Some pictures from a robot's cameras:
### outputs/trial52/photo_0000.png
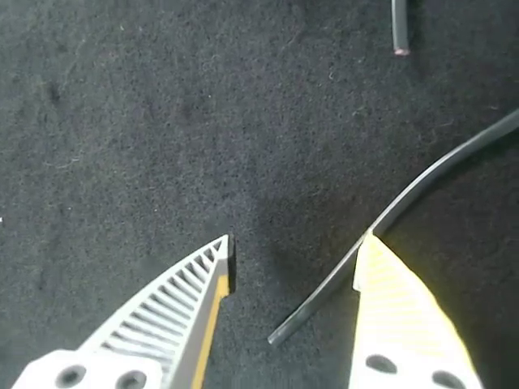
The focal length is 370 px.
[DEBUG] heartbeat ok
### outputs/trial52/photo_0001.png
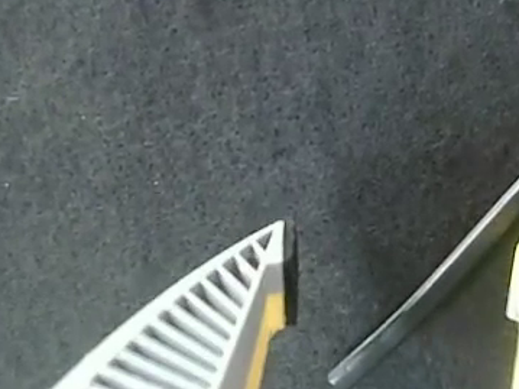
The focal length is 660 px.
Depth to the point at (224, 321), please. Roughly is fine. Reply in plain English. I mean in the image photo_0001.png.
0.10 meters or so.
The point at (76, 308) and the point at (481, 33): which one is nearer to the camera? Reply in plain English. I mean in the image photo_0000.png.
The point at (481, 33) is in front.
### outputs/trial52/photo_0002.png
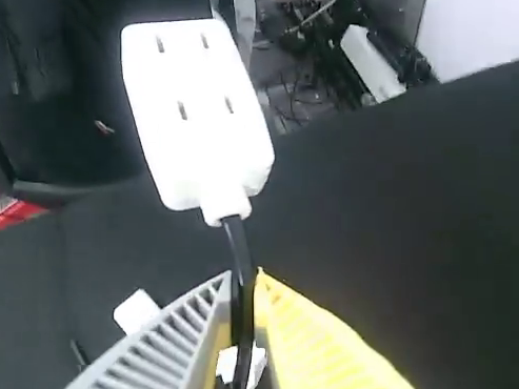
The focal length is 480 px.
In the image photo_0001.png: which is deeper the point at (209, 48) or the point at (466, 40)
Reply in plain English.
The point at (209, 48) is further.
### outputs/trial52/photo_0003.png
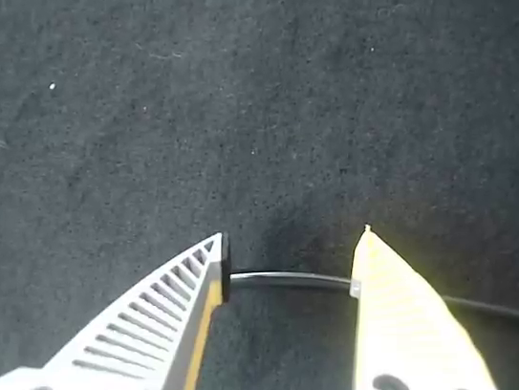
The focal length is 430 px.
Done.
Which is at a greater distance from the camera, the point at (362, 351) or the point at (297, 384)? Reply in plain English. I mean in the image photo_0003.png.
That would be the point at (297, 384).
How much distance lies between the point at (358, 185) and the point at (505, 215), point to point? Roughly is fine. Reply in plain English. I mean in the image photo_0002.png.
Around 0.13 meters, point to point.
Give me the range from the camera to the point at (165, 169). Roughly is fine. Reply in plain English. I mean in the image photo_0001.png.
The depth is 0.15 meters.
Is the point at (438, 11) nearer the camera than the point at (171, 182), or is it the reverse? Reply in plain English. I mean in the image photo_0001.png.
The point at (438, 11) is closer.
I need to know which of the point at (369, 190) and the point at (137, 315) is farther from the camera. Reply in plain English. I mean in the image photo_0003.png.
the point at (369, 190)
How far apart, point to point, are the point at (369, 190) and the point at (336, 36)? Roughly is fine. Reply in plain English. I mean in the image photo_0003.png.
approx 0.05 meters
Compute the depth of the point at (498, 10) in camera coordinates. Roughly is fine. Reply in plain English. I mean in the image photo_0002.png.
Roughly 1.05 meters.
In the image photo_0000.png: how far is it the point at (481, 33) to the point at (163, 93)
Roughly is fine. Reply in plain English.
Straight line: 0.11 meters.
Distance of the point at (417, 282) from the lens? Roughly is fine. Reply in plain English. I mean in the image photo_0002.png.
Somewhere near 0.39 meters.
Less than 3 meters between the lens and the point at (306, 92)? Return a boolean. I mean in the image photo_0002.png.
True
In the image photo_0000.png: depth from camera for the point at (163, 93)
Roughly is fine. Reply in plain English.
I'd estimate 0.15 meters.
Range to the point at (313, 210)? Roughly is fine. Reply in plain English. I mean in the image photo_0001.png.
The depth is 0.14 meters.
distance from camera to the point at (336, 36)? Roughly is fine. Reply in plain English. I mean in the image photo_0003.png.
The camera is 0.14 meters from the point at (336, 36).
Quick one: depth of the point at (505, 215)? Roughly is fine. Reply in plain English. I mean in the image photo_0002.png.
Maybe 0.41 meters.
